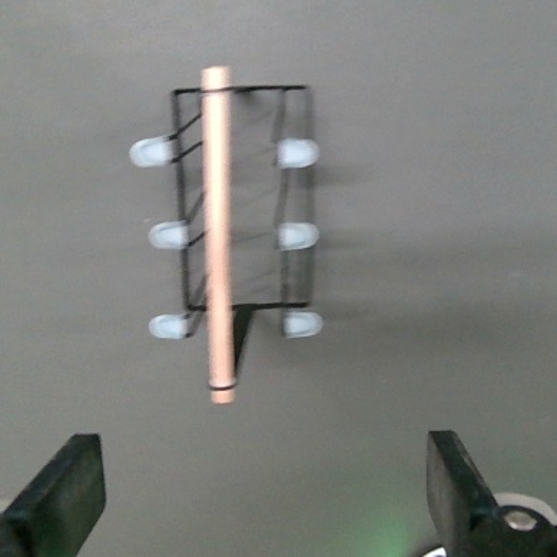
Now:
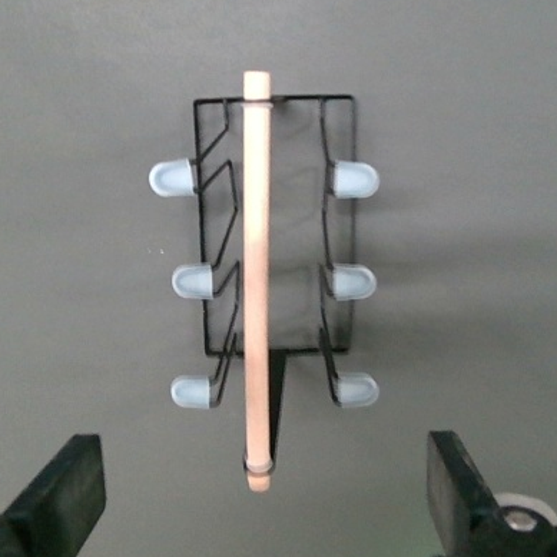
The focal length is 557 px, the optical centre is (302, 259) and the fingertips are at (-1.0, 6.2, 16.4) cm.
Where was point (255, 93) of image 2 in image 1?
[213, 84]
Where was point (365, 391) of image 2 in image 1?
[308, 325]
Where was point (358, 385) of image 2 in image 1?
[303, 319]
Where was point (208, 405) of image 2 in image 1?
[180, 336]
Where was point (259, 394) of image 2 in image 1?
[222, 325]
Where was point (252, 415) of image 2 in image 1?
[215, 342]
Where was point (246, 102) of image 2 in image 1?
[205, 91]
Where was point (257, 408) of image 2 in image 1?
[219, 336]
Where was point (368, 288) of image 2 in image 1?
[310, 240]
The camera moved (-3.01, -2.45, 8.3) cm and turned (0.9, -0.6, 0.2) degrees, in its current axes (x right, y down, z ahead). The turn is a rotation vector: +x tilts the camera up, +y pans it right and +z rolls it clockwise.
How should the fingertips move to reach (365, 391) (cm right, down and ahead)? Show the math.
Same point in image 1: (308, 325)
Lens distortion: small
Without the rotation = (308, 325) rotated by (-0.9, 0.6, -0.2) degrees = (314, 334)
Parallax in y = 334 − 391 = -57 px
Pixels from centre = 334 − 259 = 75 px
Depth = (focal length × move down − pixels from centre × move ahead) ÷ parallax = (557 × (-2.45) − 75 × 8.3) ÷ (-57) = (-1364.65 − 622.5) ÷ (-57) = -1987.15 ÷ (-57) = 34.9 cm
Right of the camera = (x − centre x) × depth ÷ focal length = (365 − 302) × 34.9 ÷ 557 = 3.9 cm
Down from the camera = (y − centre y) × depth ÷ focal length = (391 − 259) × 34.9 ÷ 557 = 8.3 cm
Offset = (right, down, depth) − fingertips = (3.9, 8.3, 34.9) − (-1.0, 6.2, 16.4) = (4.9, 2.1, 18.5) cm
Would the fingertips close on that exact spot? no
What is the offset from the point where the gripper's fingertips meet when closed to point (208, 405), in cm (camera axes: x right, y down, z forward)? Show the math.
Same point in image 1: (180, 336)
Lens distortion: small
Without the rotation = (180, 336) rotated by (-0.9, 0.6, -0.2) degrees = (186, 345)
Parallax in y = 345 − 405 = -60 px
Pixels from centre = 345 − 259 = 86 px
Depth = (focal length × move down − pixels from centre × move ahead) ÷ parallax = (557 × (-2.45) − 86 × 8.3) ÷ (-60) = (-1364.65 − 713.8) ÷ (-60) = -2078.45 ÷ (-60) = 34.6 cm
Right of the camera = (x − centre x) × depth ÷ focal length = (208 − 302) × 34.6 ÷ 557 = -5.8 cm
Down from the camera = (y − centre y) × depth ÷ focal length = (405 − 259) × 34.6 ÷ 557 = 9.1 cm
Offset = (right, down, depth) − fingertips = (-5.8, 9.1, 34.6) − (-1.0, 6.2, 16.4) = (-4.8, 2.9, 18.2) cm
Would the fingertips close on that exact spot? no
